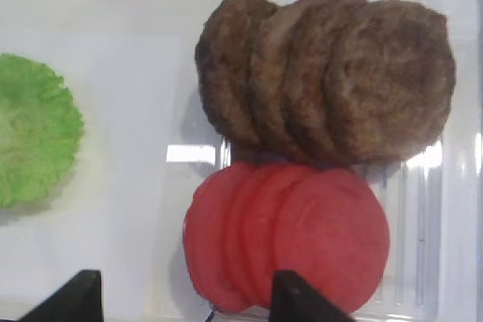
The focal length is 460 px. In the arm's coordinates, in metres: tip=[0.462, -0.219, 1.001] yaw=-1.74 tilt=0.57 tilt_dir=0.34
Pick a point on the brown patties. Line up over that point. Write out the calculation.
Brown patties: at (329, 77)
Spot straight below the gripper: (253, 284)
Offset right in the picture ~ 0.039 m
Offset up in the picture ~ 0.102 m
Picture right, in the arm's axes = (cos(yaw), sin(yaw)) = (cos(-1.74), sin(-1.74)) = (-0.168, -0.986)
Picture up, in the arm's axes = (-sin(yaw), cos(yaw)) = (0.986, -0.168)
Move = offset right * picture right + offset up * picture up = 0.039 * (-0.168, -0.986) + 0.102 * (0.986, -0.168) = (0.094, -0.056) m
New position = tip + move = (0.462, -0.219) + (0.094, -0.056) = (0.556, -0.275) m
Distance to move = sqrt(0.094**2 + (-0.056)**2) = 0.109 m
Lined up before moving (within 0.02 m)? 0.109 >= 0.02, so no
